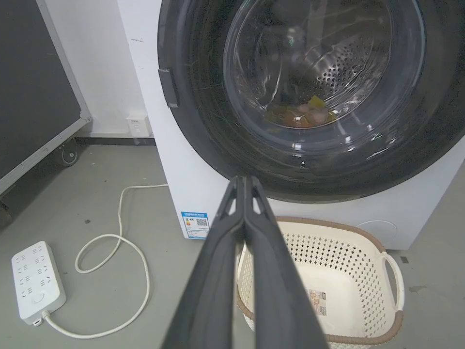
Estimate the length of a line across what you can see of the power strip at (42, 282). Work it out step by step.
True span ≈ 11.0 cm
Opposite edges: (15, 291), (59, 277)
Span in the image = √((59 − 15)² + (291 − 277)²) = 46 px
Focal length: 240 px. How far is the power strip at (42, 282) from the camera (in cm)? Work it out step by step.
Distance from the camera = focal length × true span ÷ span in the image = 240 × 11.0 ÷ 46 = 57.4 cm
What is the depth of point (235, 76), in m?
0.41
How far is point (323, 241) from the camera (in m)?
0.58
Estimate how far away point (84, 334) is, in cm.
52.3
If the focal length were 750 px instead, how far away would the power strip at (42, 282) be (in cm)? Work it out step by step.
Distance from the camera = focal length × true span ÷ span in the image = 750 × 11.0 ÷ 46 = 179.3 cm
